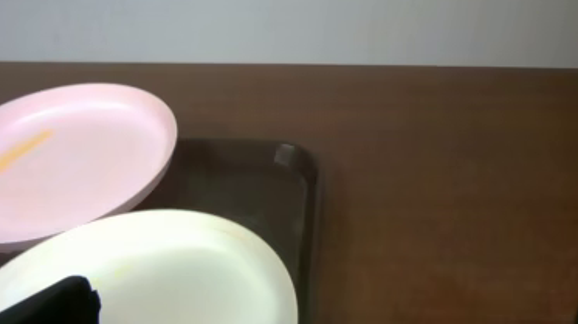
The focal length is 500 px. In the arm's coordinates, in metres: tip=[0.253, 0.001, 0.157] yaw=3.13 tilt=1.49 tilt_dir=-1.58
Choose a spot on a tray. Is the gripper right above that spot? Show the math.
Tray: at (239, 179)
Going straight down, the gripper lands: below the picture
Offset right in the picture: about -0.079 m
Offset up in the picture: about 0.273 m
Picture right, in the arm's axes = (cos(yaw), sin(yaw)) = (cos(3.13), sin(3.13)) = (-1.000, 0.012)
Picture up, in the arm's axes = (-sin(yaw), cos(yaw)) = (-0.012, -1.000)
Move = offset right * picture right + offset up * picture up = -0.079 * (-1.000, 0.012) + 0.273 * (-0.012, -1.000) = (0.076, -0.274) m
New position = tip + move = (0.253, 0.001) + (0.076, -0.274) = (0.329, -0.273) m
Length of the move = sqrt(0.076^2 + (-0.274)^2) = 0.284 m
Lined up (within 0.02 m)? 0.284 >= 0.02, so no
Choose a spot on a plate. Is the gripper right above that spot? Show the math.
Plate: at (56, 160)
Going straight down, the gripper lands: below the picture
Offset right in the picture: about -0.234 m
Offset up in the picture: about 0.283 m
Picture right, in the arm's axes = (cos(yaw), sin(yaw)) = (cos(3.13), sin(3.13)) = (-1.000, 0.012)
Picture up, in the arm's axes = (-sin(yaw), cos(yaw)) = (-0.012, -1.000)
Move = offset right * picture right + offset up * picture up = -0.234 * (-1.000, 0.012) + 0.283 * (-0.012, -1.000) = (0.231, -0.286) m
New position = tip + move = (0.253, 0.001) + (0.231, -0.286) = (0.484, -0.285) m
Length of the move = sqrt(0.231^2 + (-0.286)^2) = 0.368 m
Lined up (within 0.02 m)? 0.368 >= 0.02, so no
